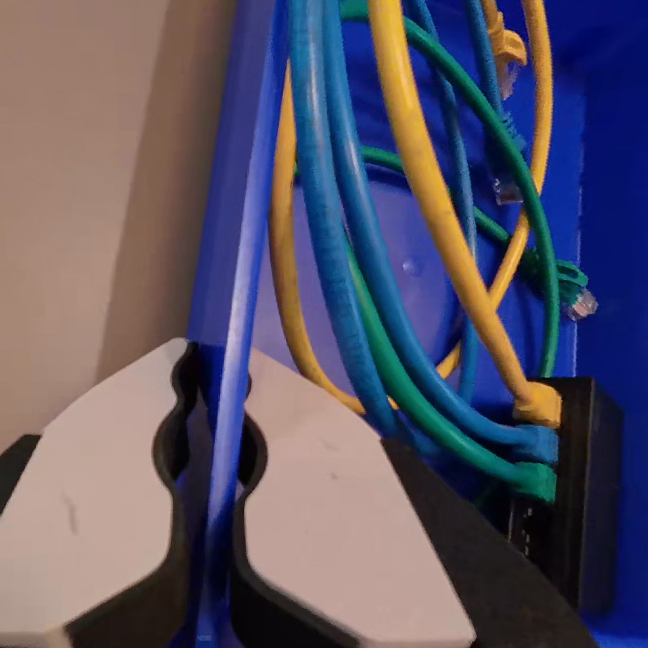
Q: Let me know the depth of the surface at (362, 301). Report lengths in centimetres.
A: 12.3cm
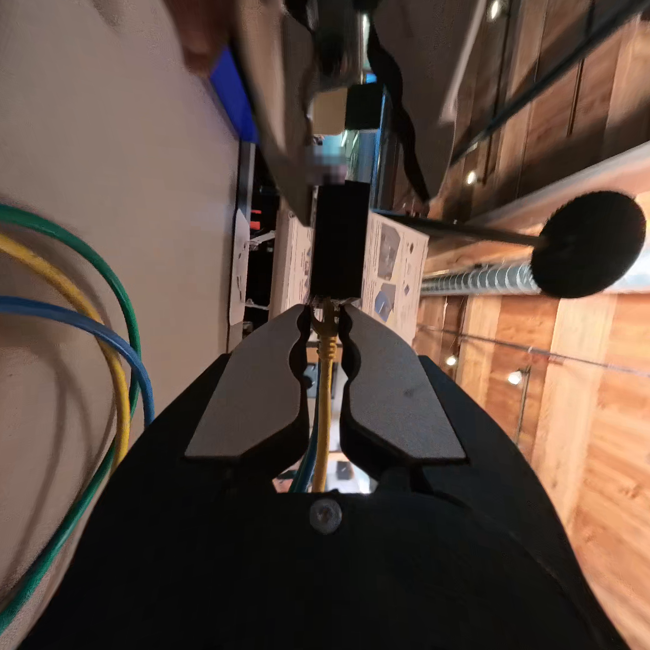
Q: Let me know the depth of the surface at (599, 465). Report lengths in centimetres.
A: 225.0cm
